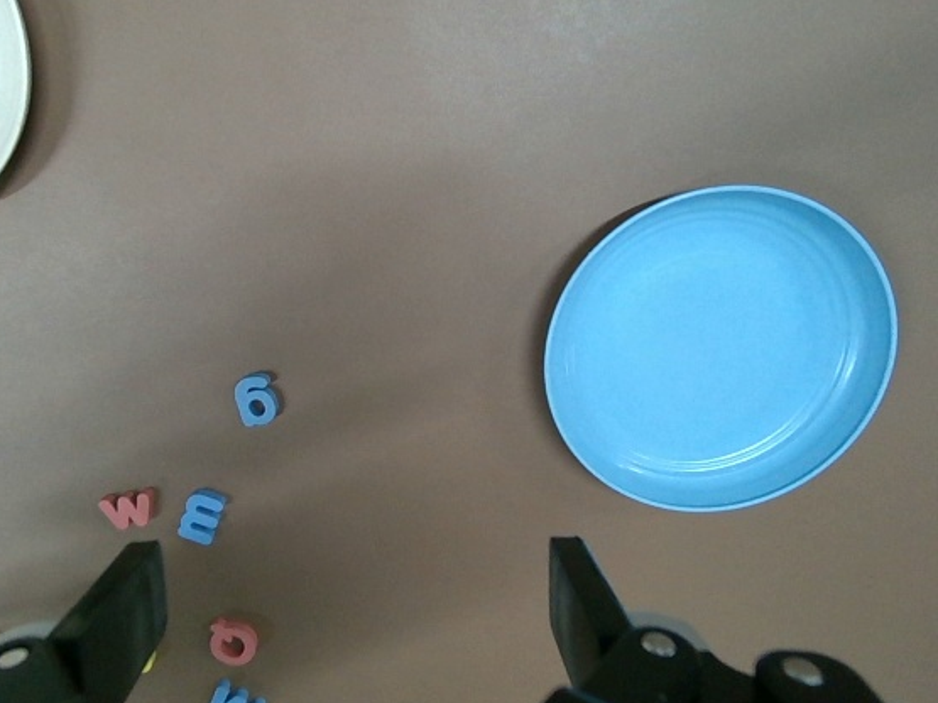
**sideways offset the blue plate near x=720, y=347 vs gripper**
20.5 cm right to line up with the blue plate near x=720, y=347.

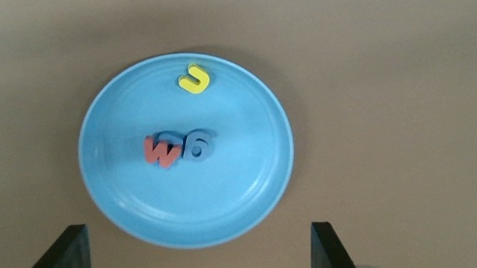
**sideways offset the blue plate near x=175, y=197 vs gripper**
3.8 cm left to line up with the blue plate near x=175, y=197.

